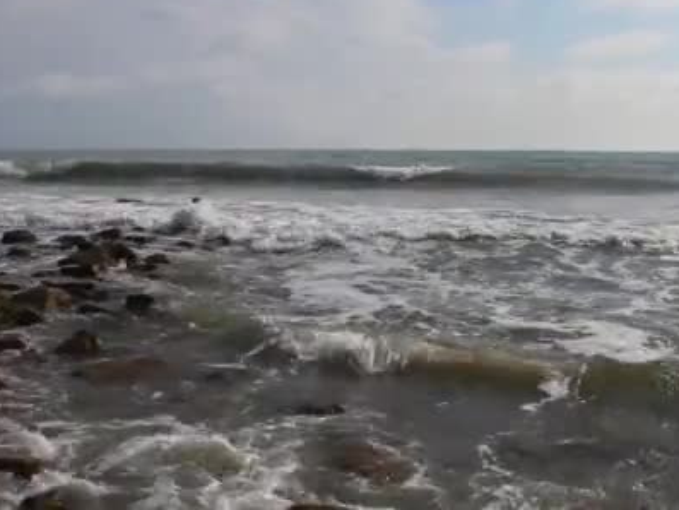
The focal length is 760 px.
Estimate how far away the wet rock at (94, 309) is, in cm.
823.8
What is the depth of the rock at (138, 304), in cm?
840.6
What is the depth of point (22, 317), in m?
7.672
